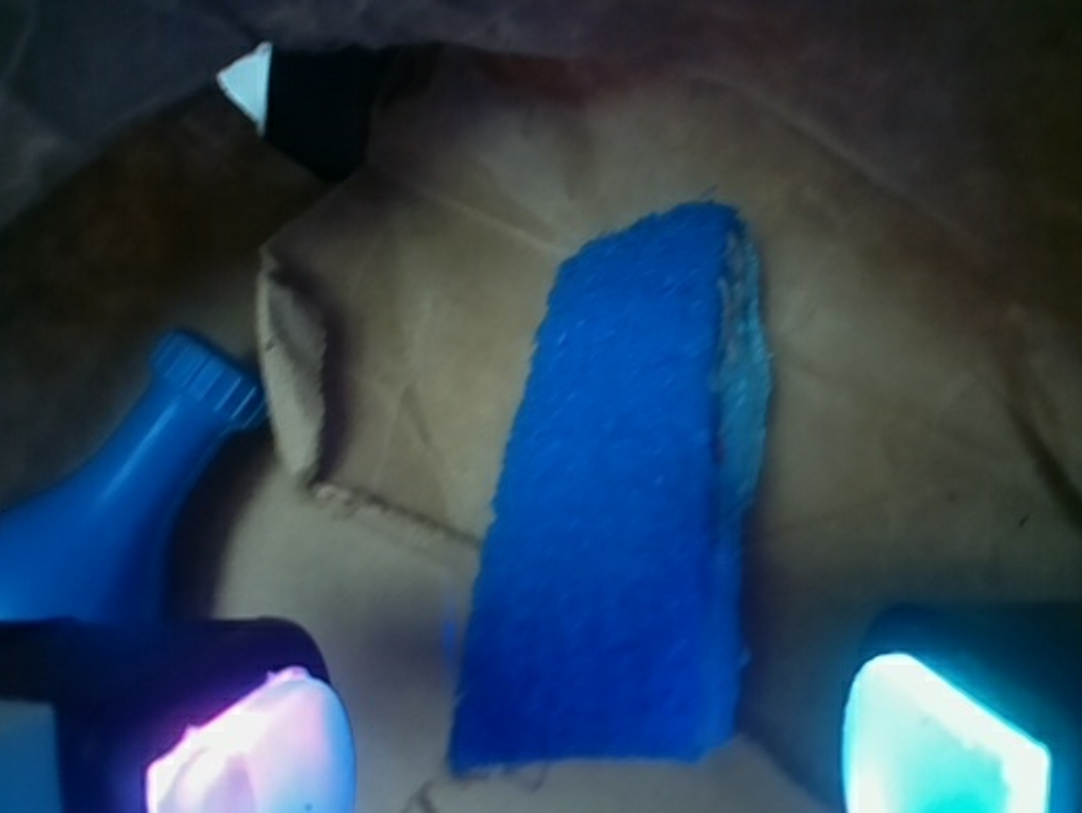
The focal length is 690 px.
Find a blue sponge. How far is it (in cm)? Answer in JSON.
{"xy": [604, 642], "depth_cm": 7.3}
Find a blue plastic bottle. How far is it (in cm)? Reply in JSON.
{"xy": [80, 550], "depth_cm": 8.9}
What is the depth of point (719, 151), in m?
0.103
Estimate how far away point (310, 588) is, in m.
0.104
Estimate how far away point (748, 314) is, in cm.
9.3
